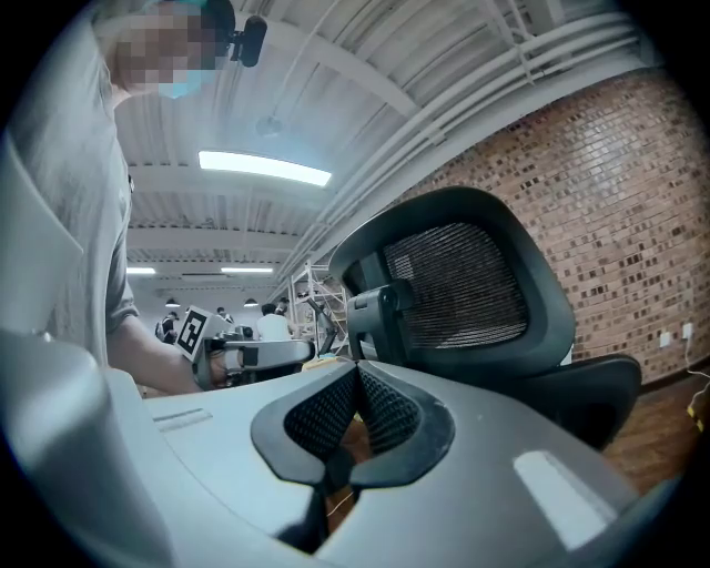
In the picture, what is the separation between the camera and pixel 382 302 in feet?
0.500

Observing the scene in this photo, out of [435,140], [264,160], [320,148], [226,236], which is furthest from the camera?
[226,236]

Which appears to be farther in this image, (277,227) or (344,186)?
(277,227)

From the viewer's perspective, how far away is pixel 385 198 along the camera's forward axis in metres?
1.987

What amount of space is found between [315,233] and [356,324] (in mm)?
2871

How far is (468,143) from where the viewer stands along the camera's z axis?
112.1 cm

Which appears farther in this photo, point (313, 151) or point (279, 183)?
point (279, 183)

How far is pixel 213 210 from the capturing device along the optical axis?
6.741 feet

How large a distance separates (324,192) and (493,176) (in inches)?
84.42

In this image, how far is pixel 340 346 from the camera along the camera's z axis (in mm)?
2426

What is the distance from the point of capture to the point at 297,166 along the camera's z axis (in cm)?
124.0

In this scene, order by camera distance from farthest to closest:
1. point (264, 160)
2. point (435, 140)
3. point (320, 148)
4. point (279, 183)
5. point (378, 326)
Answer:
point (279, 183) → point (320, 148) → point (435, 140) → point (264, 160) → point (378, 326)

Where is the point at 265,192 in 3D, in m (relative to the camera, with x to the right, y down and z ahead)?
(-1.203, -1.159, 1.891)

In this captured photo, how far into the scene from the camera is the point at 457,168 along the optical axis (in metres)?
1.260

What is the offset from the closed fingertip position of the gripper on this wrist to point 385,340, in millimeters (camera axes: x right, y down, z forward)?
(32, 0, 38)

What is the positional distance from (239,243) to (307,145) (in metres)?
2.321

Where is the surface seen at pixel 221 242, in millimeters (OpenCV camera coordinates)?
(-2582, -727, 2628)

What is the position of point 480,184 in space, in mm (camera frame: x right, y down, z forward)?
(1049, -817, 1118)

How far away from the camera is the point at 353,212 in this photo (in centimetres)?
252.1

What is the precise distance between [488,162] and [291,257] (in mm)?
3701

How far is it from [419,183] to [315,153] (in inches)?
48.72

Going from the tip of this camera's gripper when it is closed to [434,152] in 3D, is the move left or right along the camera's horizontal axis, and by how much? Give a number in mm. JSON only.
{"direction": "right", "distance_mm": 814}

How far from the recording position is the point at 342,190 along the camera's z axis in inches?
73.23

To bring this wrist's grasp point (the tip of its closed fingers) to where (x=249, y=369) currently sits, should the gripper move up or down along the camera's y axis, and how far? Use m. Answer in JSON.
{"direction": "down", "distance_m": 0.034}

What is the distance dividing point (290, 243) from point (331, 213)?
152.5 centimetres

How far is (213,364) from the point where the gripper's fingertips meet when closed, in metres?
0.137
